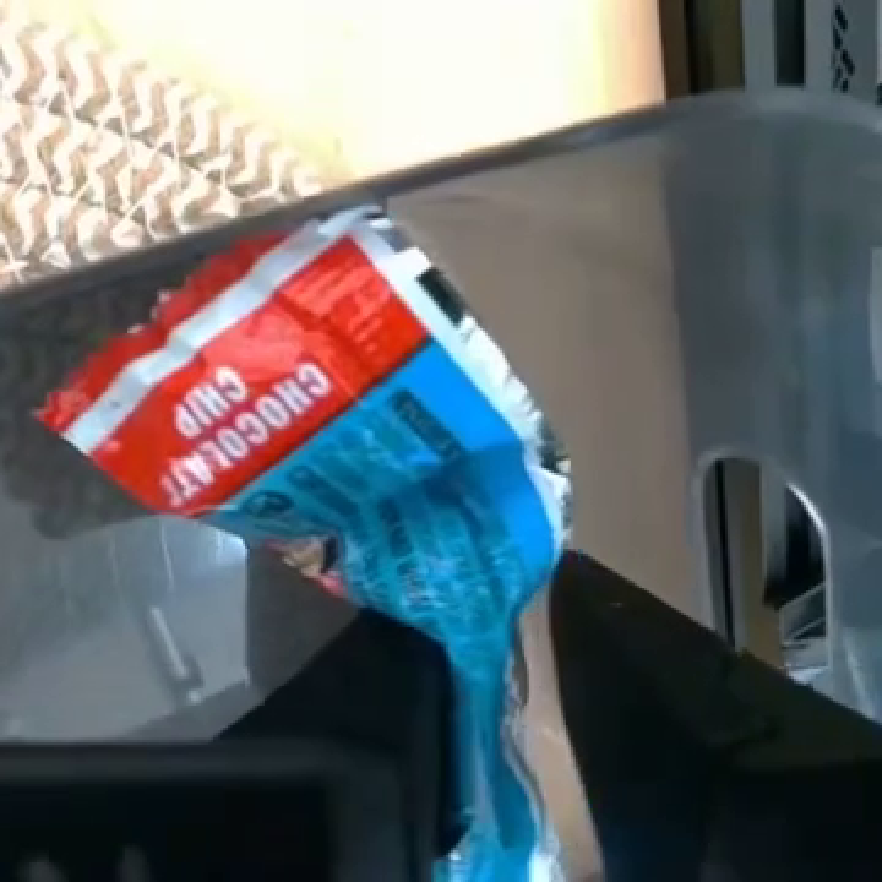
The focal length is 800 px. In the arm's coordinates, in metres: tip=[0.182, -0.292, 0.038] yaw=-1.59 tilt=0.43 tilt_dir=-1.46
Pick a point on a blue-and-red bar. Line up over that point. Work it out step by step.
Blue-and-red bar: pixel (324, 466)
Spot straight below the gripper: (395, 490)
Offset right in the picture: about -0.027 m
Offset up in the picture: about 0.023 m
Picture right, in the arm's axes = (cos(yaw), sin(yaw)) = (cos(-1.59), sin(-1.59)) = (-0.019, -1.000)
Picture up, in the arm's axes = (-sin(yaw), cos(yaw)) = (1.000, -0.019)
Move = offset right * picture right + offset up * picture up = -0.027 * (-0.019, -1.000) + 0.023 * (1.000, -0.019) = (0.024, 0.027) m
Target = tip + move = (0.182, -0.292) + (0.024, 0.027) = (0.206, -0.265) m
Length of the move = sqrt(0.024^2 + 0.027^2) = 0.036 m
Already lined up (within 0.02 m)? 0.036 >= 0.02, so no
